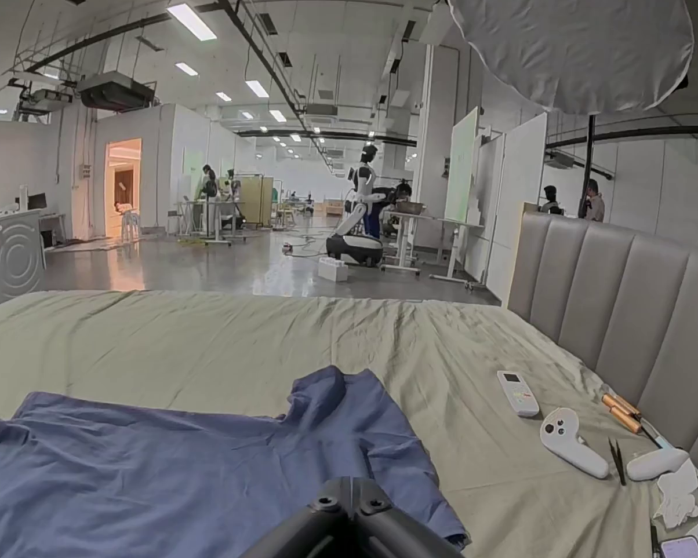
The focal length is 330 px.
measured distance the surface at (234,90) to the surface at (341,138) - 282 cm
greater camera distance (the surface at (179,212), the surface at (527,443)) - the surface at (179,212)
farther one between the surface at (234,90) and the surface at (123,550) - the surface at (234,90)
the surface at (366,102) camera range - 715 cm
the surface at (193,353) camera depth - 60 cm
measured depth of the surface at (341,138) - 707 cm
